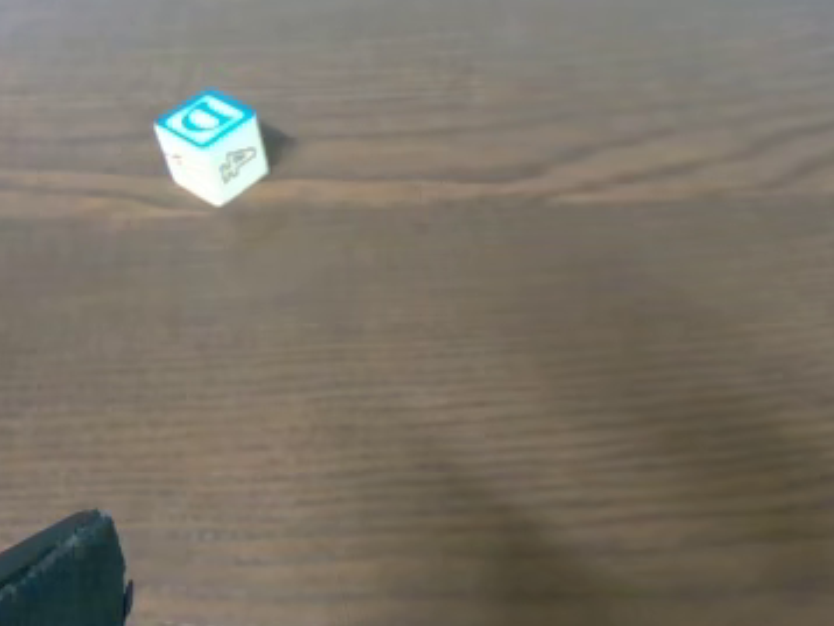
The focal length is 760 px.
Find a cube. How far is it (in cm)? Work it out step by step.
Pixel: (208, 133)
Edges: (186, 101), (241, 190)
Apparent span = √((241 − 186)² + (190 − 101)²) = 105 px
True span ≈ 4.1 cm
Depth = focal length × true span ÷ apparent span = 760 × 4.1 ÷ 105 = 29.7 cm
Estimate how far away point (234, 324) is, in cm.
27.3
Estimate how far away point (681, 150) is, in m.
0.341
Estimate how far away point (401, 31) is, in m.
0.401
